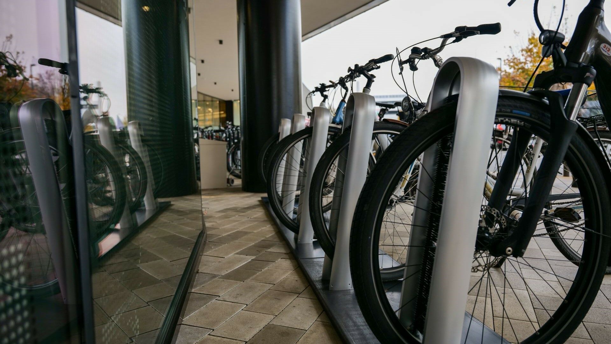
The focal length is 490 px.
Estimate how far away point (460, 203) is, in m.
1.24
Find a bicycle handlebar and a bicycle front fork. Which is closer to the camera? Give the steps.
Bicycle handlebar: at (473, 31), depth ≈ 195.0 cm
Bicycle front fork: at (542, 174), depth ≈ 138.9 cm
Depths: 138.9 < 195.0
Closer to the camera: bicycle front fork
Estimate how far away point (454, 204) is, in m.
1.24
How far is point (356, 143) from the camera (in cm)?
188.0
